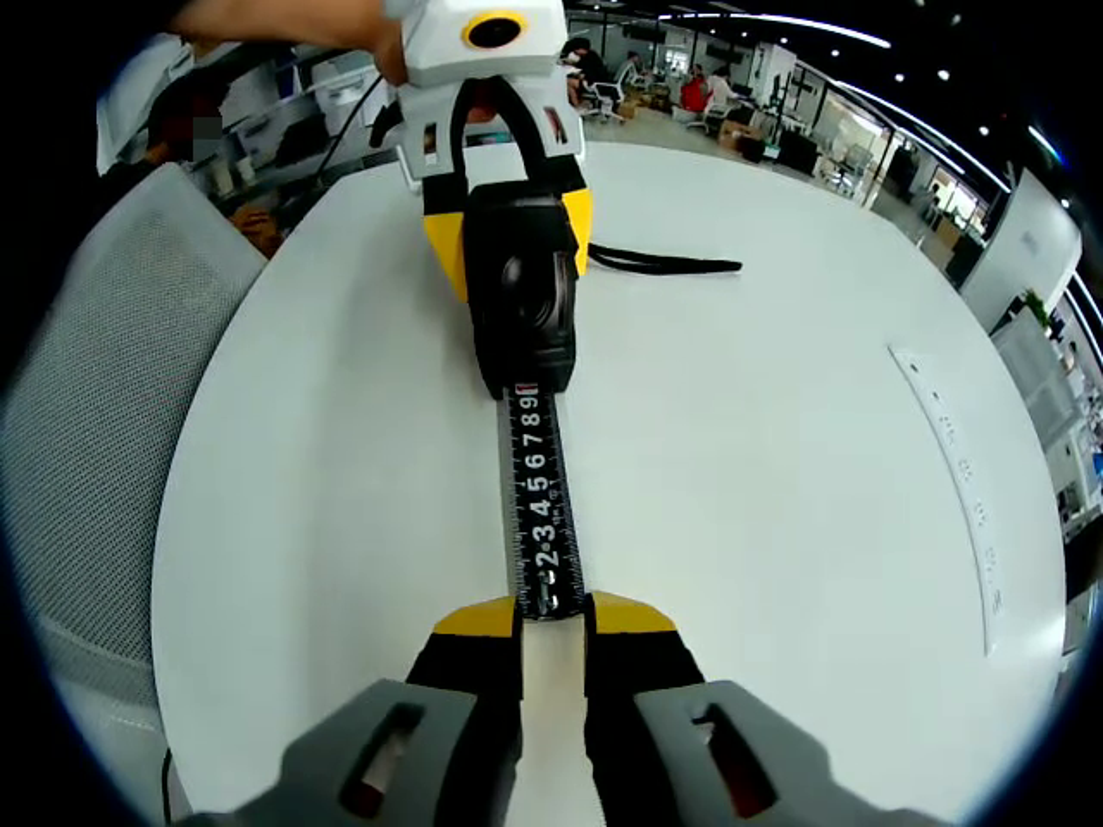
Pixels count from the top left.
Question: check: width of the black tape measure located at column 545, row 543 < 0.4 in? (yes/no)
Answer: No

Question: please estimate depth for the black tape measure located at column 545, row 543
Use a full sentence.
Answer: The distance between the lens and the black tape measure located at column 545, row 543 is 12.4 cm.

